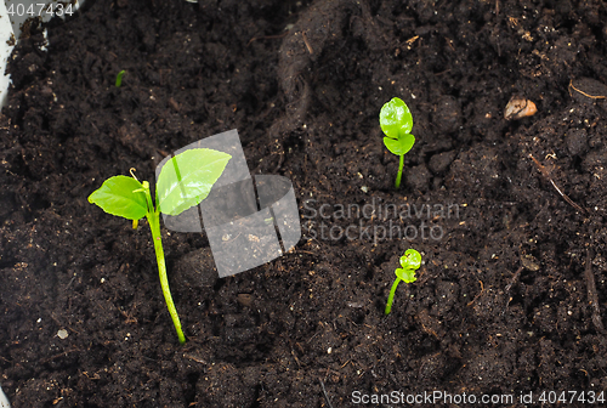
**Question:** Point <67, 128> — depth (cm)?
**Answer:** 26.5

**Question:** Which lies at a shorter distance from the camera: the large green leaf at <188, 179> or the twig in soil at <556, 187>?
**Answer:** large green leaf

**Question:** So how much further back is point <113, 3> than point <537, 140>, then (cm)?
**Answer:** 3.9

**Question:** If I'm looking through this camera, how far away is the green stem at <162, 265> (cm)?
**Answer:** 21.3

**Question:** How much distance separates the camera from point <543, 209> (cm)?
**Answer:** 23.7

